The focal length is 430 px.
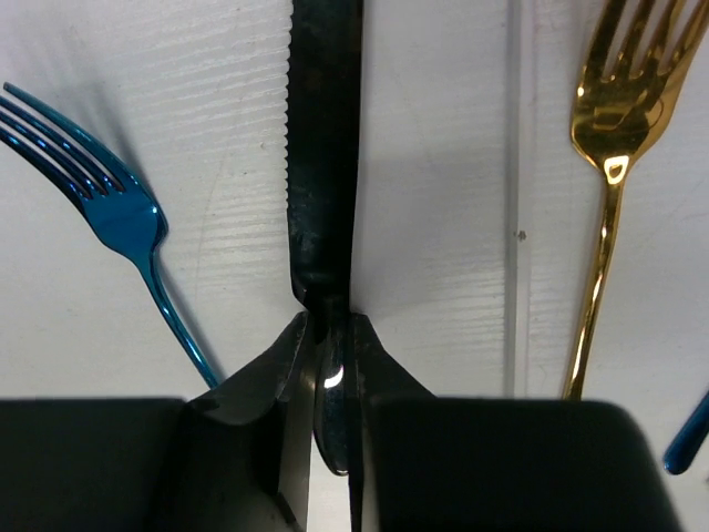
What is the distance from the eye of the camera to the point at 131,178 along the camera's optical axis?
0.388 feet

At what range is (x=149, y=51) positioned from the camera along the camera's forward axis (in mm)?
101

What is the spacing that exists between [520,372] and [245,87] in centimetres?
13.2

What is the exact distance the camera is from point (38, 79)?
106 mm

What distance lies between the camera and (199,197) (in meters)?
0.12

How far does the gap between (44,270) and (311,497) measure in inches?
6.36

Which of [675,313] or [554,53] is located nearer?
[554,53]

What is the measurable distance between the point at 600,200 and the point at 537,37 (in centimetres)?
4.7

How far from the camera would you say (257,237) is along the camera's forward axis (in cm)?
13.0

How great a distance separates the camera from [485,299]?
0.458 ft

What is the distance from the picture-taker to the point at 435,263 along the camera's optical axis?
13.2cm

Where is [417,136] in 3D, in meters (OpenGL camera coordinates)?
(0.017, 0.035, -0.110)

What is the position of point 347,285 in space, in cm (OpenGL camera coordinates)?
(-0.1, -0.4, -13.5)

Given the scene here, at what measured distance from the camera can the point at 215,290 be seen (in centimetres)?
14.3

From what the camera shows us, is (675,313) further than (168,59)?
Yes

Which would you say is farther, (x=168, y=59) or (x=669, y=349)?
(x=669, y=349)

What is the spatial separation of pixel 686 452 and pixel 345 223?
18.0cm
